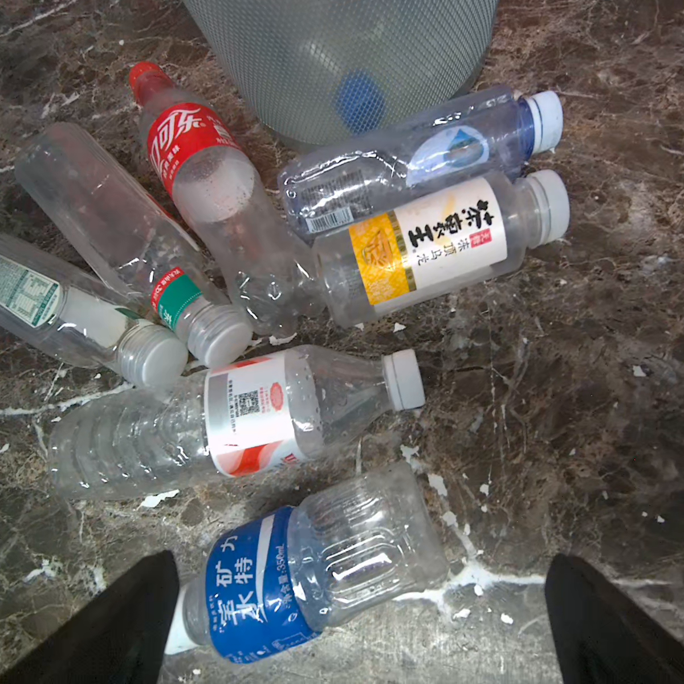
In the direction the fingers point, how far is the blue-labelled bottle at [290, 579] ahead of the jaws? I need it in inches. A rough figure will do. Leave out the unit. 2
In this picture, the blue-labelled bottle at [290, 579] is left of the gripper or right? left
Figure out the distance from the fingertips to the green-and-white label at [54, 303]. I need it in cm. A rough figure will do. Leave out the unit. 27
